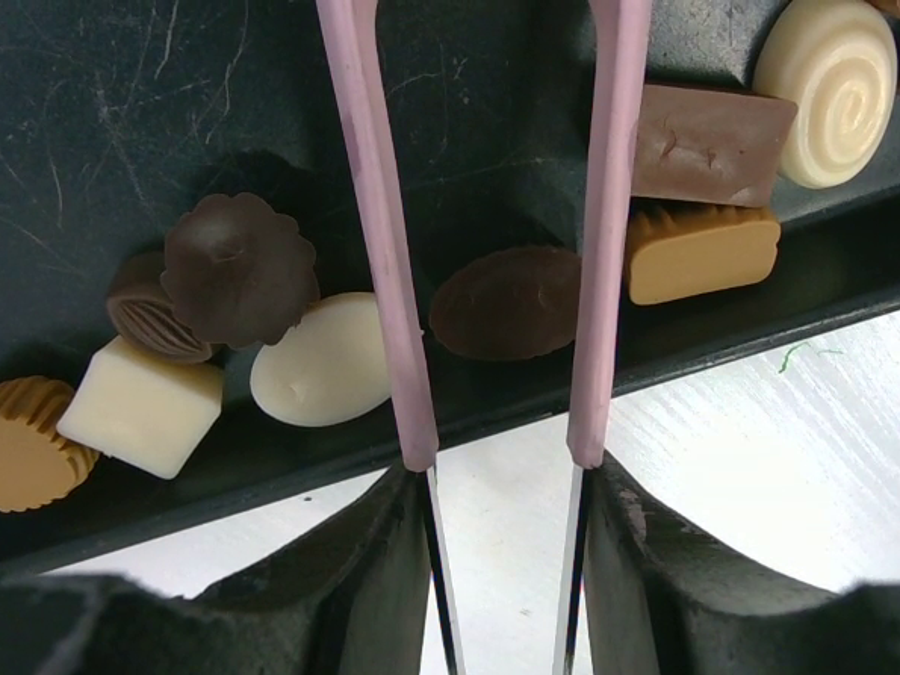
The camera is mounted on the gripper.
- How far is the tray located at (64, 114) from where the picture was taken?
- Approx. 12.3 centimetres
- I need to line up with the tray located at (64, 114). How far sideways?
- Left by 8.3 centimetres
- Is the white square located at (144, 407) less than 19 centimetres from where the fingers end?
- Yes
